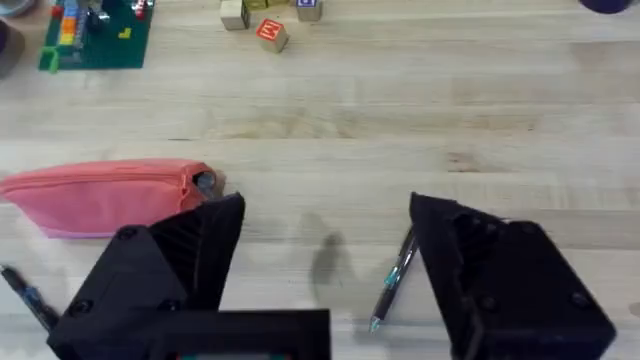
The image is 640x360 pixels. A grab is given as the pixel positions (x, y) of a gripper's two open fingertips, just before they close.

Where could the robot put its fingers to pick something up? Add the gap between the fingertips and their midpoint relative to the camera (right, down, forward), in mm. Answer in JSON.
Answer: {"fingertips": [[248, 53], [297, 26]], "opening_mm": 80, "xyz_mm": [-73, -191, 520]}

